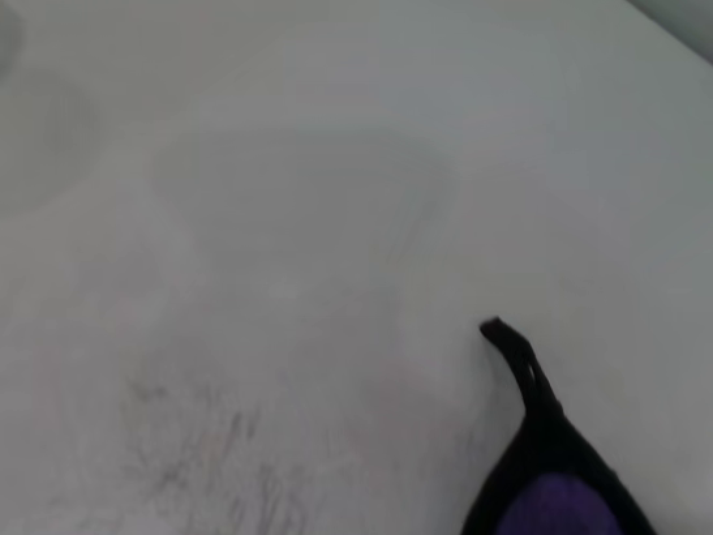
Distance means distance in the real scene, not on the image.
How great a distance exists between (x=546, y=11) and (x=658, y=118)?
0.248 ft

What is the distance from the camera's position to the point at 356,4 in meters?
0.364

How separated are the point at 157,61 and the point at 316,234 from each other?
108 millimetres

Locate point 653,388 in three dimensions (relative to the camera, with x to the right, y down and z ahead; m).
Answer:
(0.105, 0.043, 0.277)

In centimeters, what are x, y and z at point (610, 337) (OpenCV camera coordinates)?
(9.3, 2.5, 28.6)

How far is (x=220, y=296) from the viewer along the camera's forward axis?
0.285m

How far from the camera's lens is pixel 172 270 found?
28.9 centimetres

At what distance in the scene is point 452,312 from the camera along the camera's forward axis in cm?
28.7

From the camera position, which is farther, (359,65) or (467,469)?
(359,65)

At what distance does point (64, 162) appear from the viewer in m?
0.310

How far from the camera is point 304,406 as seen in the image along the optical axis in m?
0.266

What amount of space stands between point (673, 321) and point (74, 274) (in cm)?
21.8

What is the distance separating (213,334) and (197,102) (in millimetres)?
106

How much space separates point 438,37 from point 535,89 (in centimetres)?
5.1

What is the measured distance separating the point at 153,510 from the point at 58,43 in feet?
0.666

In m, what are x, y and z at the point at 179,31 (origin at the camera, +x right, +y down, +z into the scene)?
(-0.077, -0.103, 0.348)

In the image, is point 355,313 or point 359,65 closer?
point 355,313

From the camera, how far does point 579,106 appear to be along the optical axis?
341 millimetres

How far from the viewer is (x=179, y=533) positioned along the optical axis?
244mm

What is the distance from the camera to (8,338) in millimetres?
272

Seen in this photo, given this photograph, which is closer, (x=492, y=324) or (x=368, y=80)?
(x=492, y=324)
